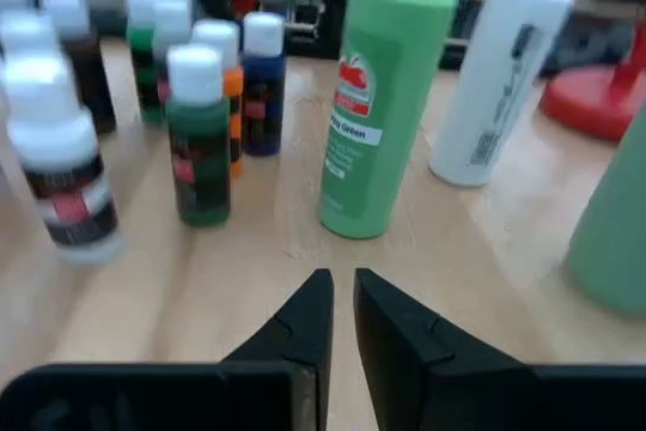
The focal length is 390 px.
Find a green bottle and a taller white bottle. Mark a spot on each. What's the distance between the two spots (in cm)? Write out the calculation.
Green bottle: pixel (390, 52), depth: about 17.5 cm
Taller white bottle: pixel (518, 28), depth: about 23.4 cm
Gap in the image plane: about 10.0 cm
Depth gap = 23.4 - 17.5 = 5.9 cm
Straight-line distance = sqrt(gap in the image plane^2 + depth gap^2) = sqrt(10.0^2 + 5.9^2) = 11.6 cm
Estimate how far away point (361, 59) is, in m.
0.181
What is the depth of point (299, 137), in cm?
34.5
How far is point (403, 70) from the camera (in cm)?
18.0
